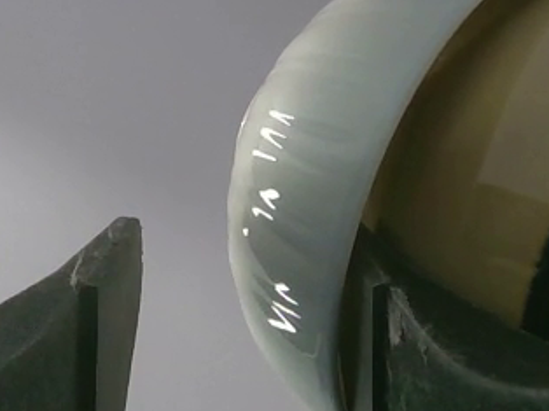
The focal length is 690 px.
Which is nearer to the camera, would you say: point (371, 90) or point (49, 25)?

point (371, 90)

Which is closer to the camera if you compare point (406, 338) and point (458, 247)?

point (406, 338)

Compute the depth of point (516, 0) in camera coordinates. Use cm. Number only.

12.6

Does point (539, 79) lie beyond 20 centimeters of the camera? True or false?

false

